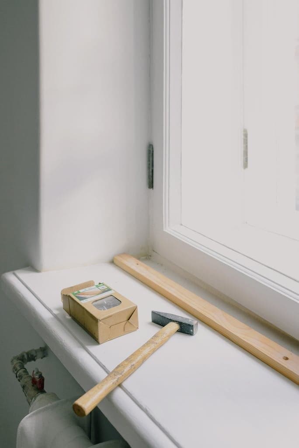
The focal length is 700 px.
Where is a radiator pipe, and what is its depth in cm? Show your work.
Location: (24, 372)
Edge pixels: (28, 350), (29, 404)
Size in pixels = √((29 - 28)² + (404 - 350)²) = 54 px
True size ≈ 11.8 cm
Distance = focal length · true size / size in pixels = 700 · 11.8 / 54 = 153.0 cm
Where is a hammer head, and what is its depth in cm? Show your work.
Location: (173, 318)
Edge pixels: (151, 314), (198, 328)
Size in pixels = √((198 - 151)² + (328 - 314)²) = 49 px
True size ≈ 9.3 cm
Distance = focal length · true size / size in pixels = 700 · 9.3 / 49 = 132.9 cm
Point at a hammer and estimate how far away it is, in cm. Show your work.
Location: (135, 359)
Edge pixels: (75, 413), (184, 317)
Size in pixels = √((184 - 75)² + (413 - 317)²) = 145 px
True size ≈ 25.7 cm
Distance = focal length · true size / size in pixels = 700 · 25.7 / 145 = 124.1 cm
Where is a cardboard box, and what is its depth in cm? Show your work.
Location: (99, 310)
Edge pixels: (61, 291), (137, 328)
Size in pixels = √((137 - 61)² + (328 - 291)²) = 85 px
True size ≈ 16.3 cm
Distance = focal length · true size / size in pixels = 700 · 16.3 / 85 = 134.2 cm
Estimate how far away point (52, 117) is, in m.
1.547
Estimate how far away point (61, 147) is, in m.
1.573
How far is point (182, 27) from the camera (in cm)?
158.8
